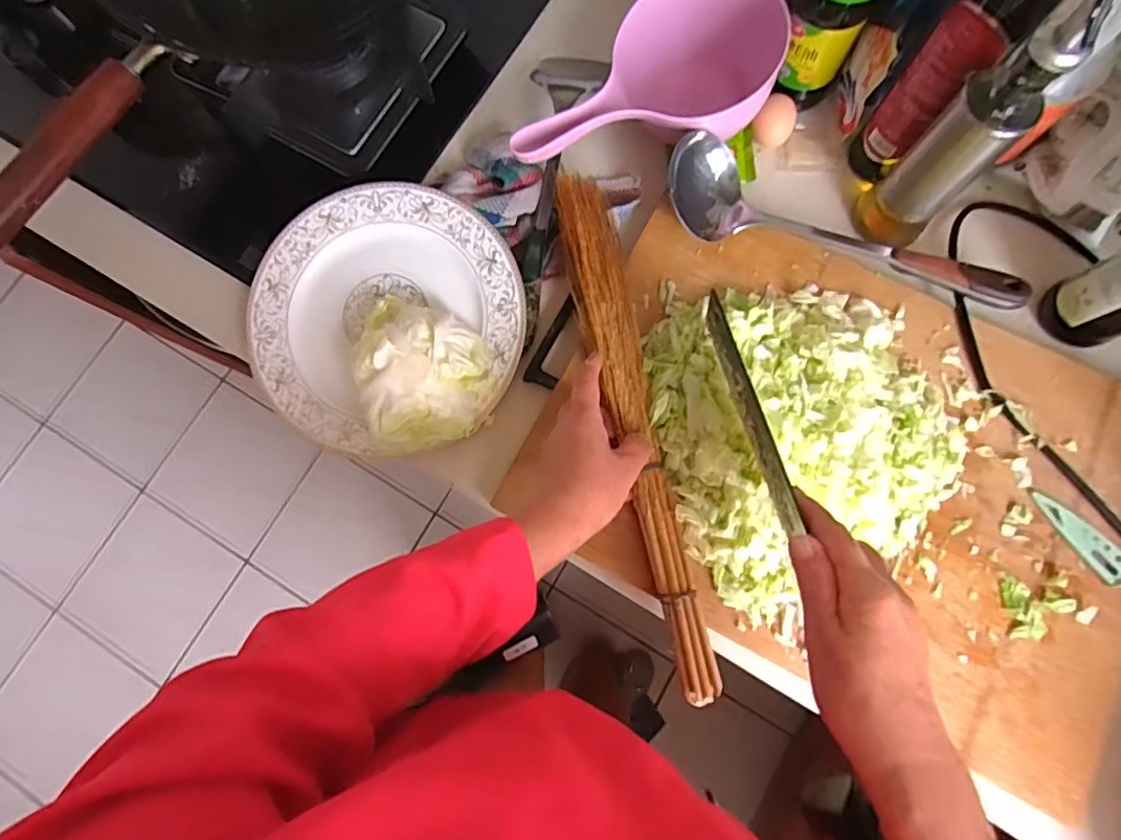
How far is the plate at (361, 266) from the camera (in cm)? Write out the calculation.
Endpoints: (245, 318), (525, 318)
True span ~ 25.6 cm
Span in the image = 525 - 245 = 280 px
Focal length ~ 590 px
Distance = focal length * true span / span in the image = 590 * 25.6 / 280 = 53.9 cm
